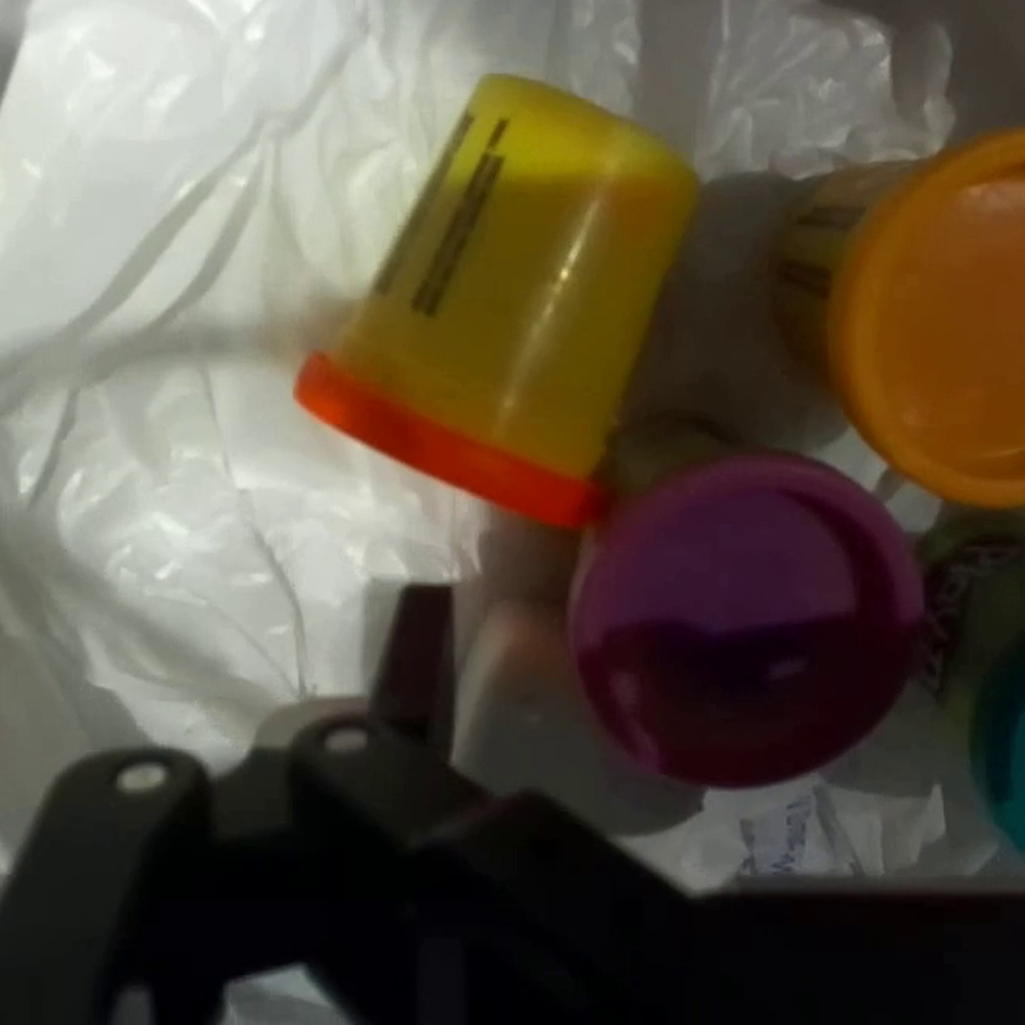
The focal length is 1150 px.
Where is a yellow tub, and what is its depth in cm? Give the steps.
Pixel: (543, 276)
Edge pixels: (432, 477), (613, 115)
Size in the image = sqrt((613 - 432)**2 + (477 - 115)**2) = 405 px
Physical size ~ 5.8 cm
Depth = focal length * physical size / size in the image = 1150 * 5.8 / 405 = 16.5 cm
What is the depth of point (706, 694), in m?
0.17
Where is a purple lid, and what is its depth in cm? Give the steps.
Pixel: (747, 570)
Edge pixels: (577, 570), (912, 669)
Size in the image = sqrt((912 - 577)**2 + (669 - 570)**2) = 349 px
Physical size ~ 5.2 cm
Depth = focal length * physical size / size in the image = 1150 * 5.2 / 349 = 17.1 cm
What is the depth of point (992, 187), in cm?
15.4
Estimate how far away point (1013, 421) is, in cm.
16.3
